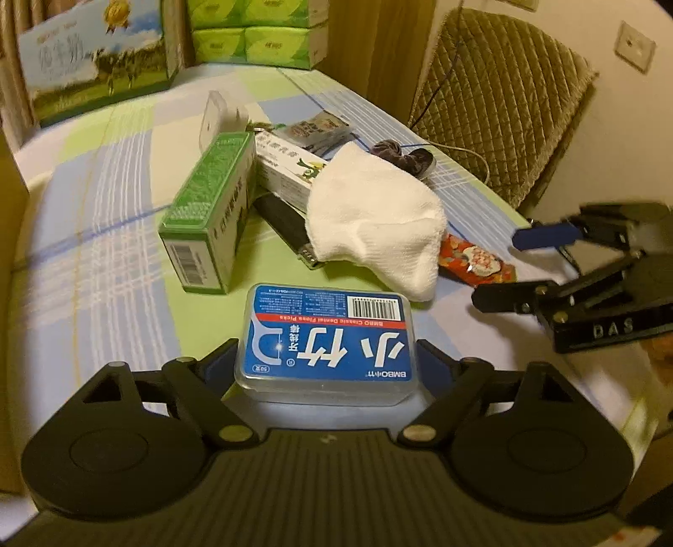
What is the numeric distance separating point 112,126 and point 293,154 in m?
0.31

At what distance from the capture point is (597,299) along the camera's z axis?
0.347 ft

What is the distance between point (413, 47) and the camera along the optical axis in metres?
0.72

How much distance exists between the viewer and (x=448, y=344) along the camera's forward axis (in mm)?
179

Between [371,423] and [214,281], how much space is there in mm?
120

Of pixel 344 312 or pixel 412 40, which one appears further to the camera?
pixel 412 40

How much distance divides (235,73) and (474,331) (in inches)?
21.39

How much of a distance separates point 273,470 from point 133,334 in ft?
0.53

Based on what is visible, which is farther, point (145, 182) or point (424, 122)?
point (424, 122)

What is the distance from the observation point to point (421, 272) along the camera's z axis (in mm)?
173

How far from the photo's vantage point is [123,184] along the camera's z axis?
0.837ft

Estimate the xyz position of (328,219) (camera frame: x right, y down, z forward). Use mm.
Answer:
(0, -28, 185)

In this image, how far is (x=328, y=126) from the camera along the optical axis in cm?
29.5

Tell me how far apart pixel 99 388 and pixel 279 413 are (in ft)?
0.32

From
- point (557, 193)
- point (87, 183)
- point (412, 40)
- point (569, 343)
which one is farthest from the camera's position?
point (412, 40)

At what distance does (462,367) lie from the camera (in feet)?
0.32

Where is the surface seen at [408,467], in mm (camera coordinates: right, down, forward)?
(15, 38, 49)

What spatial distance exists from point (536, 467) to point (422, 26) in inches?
38.87

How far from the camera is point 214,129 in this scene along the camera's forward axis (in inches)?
9.57

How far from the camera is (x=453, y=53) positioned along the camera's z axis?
61.0 centimetres

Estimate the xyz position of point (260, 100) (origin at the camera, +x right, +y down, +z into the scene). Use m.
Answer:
(-0.094, -0.229, 0.381)

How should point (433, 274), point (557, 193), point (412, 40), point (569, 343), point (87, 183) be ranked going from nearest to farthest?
point (569, 343)
point (433, 274)
point (87, 183)
point (557, 193)
point (412, 40)

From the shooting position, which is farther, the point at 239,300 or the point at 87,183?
the point at 87,183
